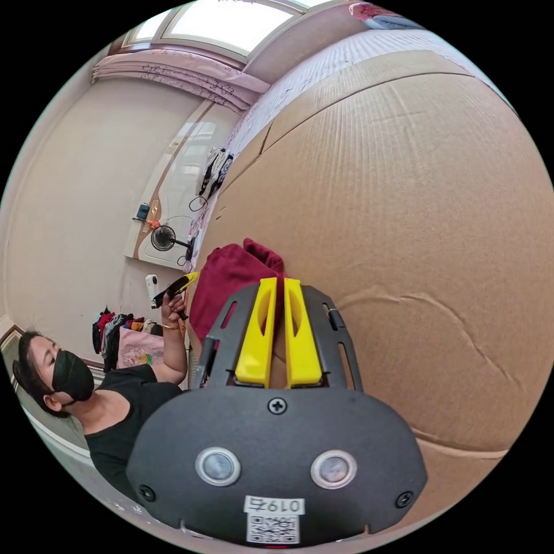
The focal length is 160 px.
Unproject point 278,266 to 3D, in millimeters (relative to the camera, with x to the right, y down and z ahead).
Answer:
(3, -25, 298)

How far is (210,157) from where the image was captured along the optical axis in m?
1.223

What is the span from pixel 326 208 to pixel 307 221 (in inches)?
1.78

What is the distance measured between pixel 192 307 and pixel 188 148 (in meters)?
2.408

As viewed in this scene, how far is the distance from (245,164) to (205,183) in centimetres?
85.0

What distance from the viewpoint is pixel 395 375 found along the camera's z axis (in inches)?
5.07

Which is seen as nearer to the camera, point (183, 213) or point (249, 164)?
point (249, 164)

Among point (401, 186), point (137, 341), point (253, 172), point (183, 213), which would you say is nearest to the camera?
point (401, 186)

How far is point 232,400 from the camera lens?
0.046 metres

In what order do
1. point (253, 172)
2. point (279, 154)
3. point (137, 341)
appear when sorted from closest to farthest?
point (279, 154), point (253, 172), point (137, 341)

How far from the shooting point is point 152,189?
153.3 cm

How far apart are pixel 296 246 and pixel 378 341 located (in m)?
0.214

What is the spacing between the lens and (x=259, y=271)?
33.8 cm

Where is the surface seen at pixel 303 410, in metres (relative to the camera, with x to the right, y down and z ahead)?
(0.009, 0.043, 0.043)

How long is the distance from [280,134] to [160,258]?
1.862 metres

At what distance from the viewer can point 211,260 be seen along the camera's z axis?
2.234 ft

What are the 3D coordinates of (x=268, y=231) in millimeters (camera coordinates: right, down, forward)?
(-23, -123, 402)

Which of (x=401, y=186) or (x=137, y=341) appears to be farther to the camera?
(x=137, y=341)

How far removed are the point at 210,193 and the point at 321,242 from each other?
1.713m

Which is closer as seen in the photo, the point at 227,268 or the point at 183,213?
the point at 227,268

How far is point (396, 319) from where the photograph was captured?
5.76 inches

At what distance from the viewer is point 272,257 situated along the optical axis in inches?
12.51

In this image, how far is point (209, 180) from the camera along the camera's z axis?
1.342 metres
